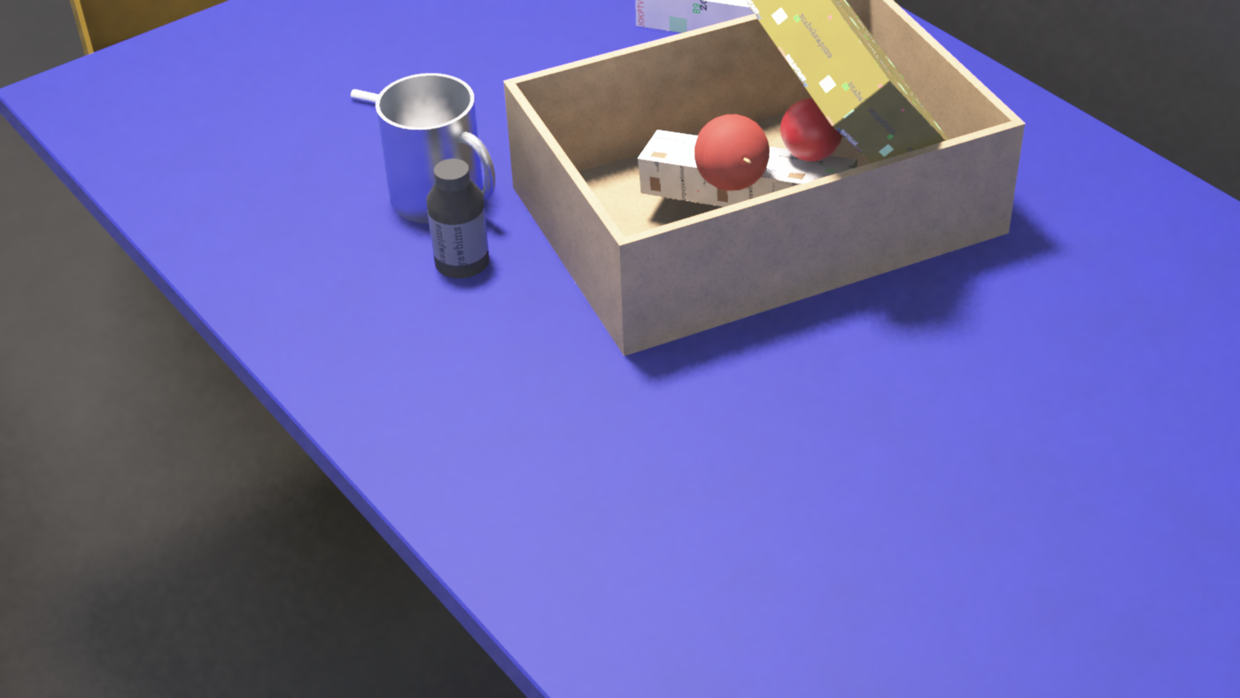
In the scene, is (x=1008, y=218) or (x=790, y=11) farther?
(x=1008, y=218)

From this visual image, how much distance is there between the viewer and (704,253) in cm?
144.3

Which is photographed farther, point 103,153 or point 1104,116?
point 1104,116

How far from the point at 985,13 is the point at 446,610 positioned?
1001 millimetres

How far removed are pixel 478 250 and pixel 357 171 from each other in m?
0.203

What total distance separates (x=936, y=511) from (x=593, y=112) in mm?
523

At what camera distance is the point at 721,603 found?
1.280 m

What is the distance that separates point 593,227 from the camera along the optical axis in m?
1.450

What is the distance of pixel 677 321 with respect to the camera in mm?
1480

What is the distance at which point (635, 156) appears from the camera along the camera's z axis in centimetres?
168.4

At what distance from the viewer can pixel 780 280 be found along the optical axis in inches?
59.08

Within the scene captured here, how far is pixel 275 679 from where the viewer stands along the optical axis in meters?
2.194

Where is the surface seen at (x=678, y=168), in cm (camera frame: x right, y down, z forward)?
(5.2, -16.0, 156.0)

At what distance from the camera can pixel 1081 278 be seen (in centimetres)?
153.6

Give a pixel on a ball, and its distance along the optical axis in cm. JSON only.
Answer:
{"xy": [809, 132], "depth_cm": 150.6}

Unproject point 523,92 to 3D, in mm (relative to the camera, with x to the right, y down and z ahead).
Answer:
(-88, -231, 1583)

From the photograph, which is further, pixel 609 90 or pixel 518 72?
pixel 518 72

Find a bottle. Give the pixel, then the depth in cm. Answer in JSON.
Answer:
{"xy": [457, 221], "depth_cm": 151.8}

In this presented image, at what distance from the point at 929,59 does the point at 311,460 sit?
47.34 inches
